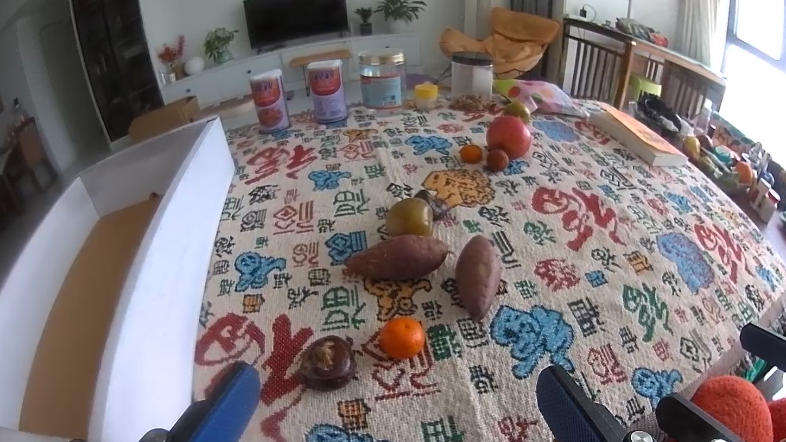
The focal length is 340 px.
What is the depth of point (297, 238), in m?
0.36
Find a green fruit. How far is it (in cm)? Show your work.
Location: (410, 219)
Endpoints: (386, 217), (432, 217)
Span in the image = 432 - 386 = 46 px
Actual span ≈ 4.4 cm
Distance = focal length × actual span / span in the image = 340 × 4.4 / 46 = 32.5 cm
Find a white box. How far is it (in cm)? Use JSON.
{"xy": [145, 259], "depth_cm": 20.4}
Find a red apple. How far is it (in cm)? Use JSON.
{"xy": [509, 132], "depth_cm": 42.6}
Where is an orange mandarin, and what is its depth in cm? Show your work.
Location: (401, 337)
Endpoints: (378, 338), (425, 338)
Span in the image = 425 - 378 = 47 px
Actual span ≈ 3.5 cm
Distance = focal length × actual span / span in the image = 340 × 3.5 / 47 = 25.3 cm
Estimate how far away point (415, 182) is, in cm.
42.6
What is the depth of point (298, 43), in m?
2.33
